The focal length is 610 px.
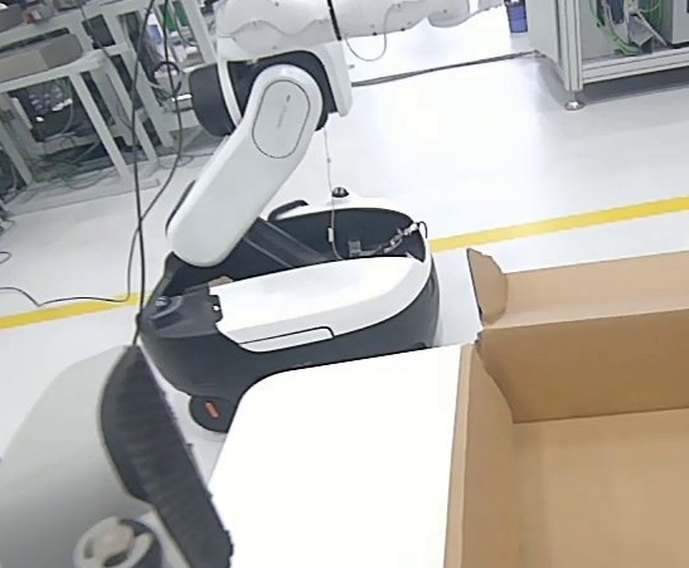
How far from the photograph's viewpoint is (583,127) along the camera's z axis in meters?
2.689

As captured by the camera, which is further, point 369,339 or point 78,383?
point 369,339

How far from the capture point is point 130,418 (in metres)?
0.103

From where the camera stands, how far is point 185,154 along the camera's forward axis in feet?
12.160

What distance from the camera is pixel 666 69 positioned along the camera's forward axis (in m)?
3.037

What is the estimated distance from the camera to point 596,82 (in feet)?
10.201

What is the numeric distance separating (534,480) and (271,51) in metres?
1.004

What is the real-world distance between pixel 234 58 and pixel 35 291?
75.58 inches

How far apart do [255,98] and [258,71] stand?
61mm

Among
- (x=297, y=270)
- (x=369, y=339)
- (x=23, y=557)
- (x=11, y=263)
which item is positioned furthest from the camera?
(x=11, y=263)

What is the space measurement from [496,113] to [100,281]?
199.3cm

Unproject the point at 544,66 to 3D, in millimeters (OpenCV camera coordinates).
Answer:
(1169, -1281, 3575)

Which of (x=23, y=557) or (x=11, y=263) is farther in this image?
(x=11, y=263)

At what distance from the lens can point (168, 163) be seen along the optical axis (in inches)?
145.44

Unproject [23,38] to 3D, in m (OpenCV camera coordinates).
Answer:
(-1.705, -1.300, 3.708)

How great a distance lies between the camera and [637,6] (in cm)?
294.8

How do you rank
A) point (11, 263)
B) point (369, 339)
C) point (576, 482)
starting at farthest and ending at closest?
point (11, 263) → point (369, 339) → point (576, 482)

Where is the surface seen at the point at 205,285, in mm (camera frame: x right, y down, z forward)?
(-324, 7, 1521)

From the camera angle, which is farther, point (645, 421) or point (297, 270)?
point (297, 270)

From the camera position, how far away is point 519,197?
232.4 centimetres

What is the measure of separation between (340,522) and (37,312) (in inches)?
99.20

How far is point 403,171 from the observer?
2.800 m

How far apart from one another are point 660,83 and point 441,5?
238.5cm
